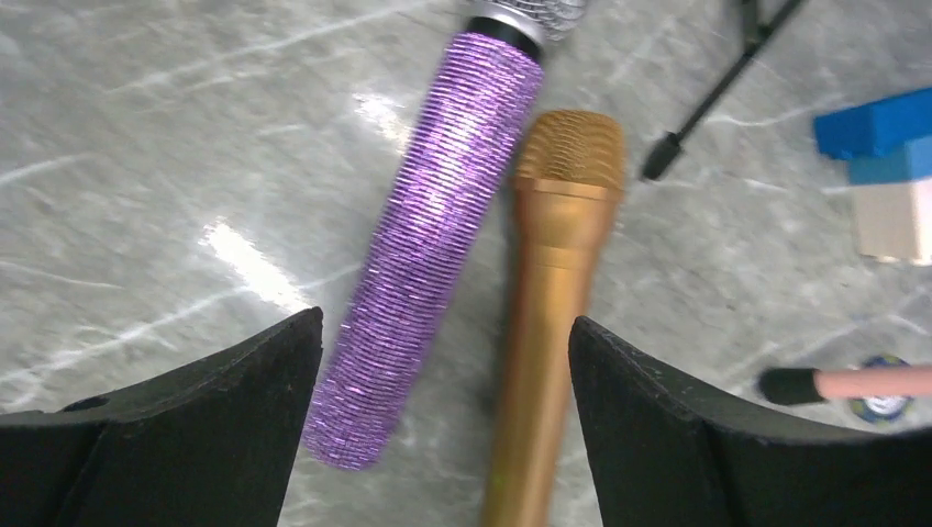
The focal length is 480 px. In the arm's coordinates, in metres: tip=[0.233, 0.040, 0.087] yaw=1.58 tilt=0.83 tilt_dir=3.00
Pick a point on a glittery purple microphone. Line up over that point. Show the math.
Glittery purple microphone: at (439, 231)
Spot straight below the gripper: (432, 302)
Offset right in the picture ≈ 0.001 m
Offset up in the picture ≈ 0.028 m
Picture right, in the arm's axes = (cos(yaw), sin(yaw)) = (cos(1.58), sin(1.58)) = (-0.009, 1.000)
Picture up, in the arm's axes = (-sin(yaw), cos(yaw)) = (-1.000, -0.009)
Move = offset right * picture right + offset up * picture up = 0.001 * (-0.009, 1.000) + 0.028 * (-1.000, -0.009) = (-0.028, 0.001) m
New position = tip + move = (0.233, 0.040) + (-0.028, 0.001) = (0.205, 0.041) m
Distance to move = sqrt((-0.028)^2 + 0.001^2) = 0.028 m
Lined up already (within 0.02 m)? 0.028 >= 0.02, so no
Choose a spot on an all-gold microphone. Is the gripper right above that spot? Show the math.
All-gold microphone: at (555, 286)
Spot straight below the gripper: (432, 302)
Offset right in the picture ≈ 0.050 m
Offset up in the picture ≈ 0.007 m
Picture right, in the arm's axes = (cos(yaw), sin(yaw)) = (cos(1.58), sin(1.58)) = (-0.009, 1.000)
Picture up, in the arm's axes = (-sin(yaw), cos(yaw)) = (-1.000, -0.009)
Move = offset right * picture right + offset up * picture up = 0.050 * (-0.009, 1.000) + 0.007 * (-1.000, -0.009) = (-0.007, 0.050) m
New position = tip + move = (0.233, 0.040) + (-0.007, 0.050) = (0.226, 0.090) m
Distance to move = sqrt((-0.007)^2 + 0.050^2) = 0.050 m
Lined up (within 0.02 m)? 0.050 >= 0.02, so no
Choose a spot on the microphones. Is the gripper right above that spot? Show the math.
Microphones: at (847, 384)
Spot straight below the gripper: (432, 302)
Offset right in the picture ≈ 0.198 m
Offset up in the picture ≈ -0.042 m
Picture right, in the arm's axes = (cos(yaw), sin(yaw)) = (cos(1.58), sin(1.58)) = (-0.009, 1.000)
Picture up, in the arm's axes = (-sin(yaw), cos(yaw)) = (-1.000, -0.009)
Move = offset right * picture right + offset up * picture up = 0.198 * (-0.009, 1.000) + (-0.042) * (-1.000, -0.009) = (0.040, 0.198) m
New position = tip + move = (0.233, 0.040) + (0.040, 0.198) = (0.273, 0.238) m
Distance to move = sqrt(0.040^2 + 0.198^2) = 0.202 m
Lined up (within 0.02 m)? 0.202 >= 0.02, so no
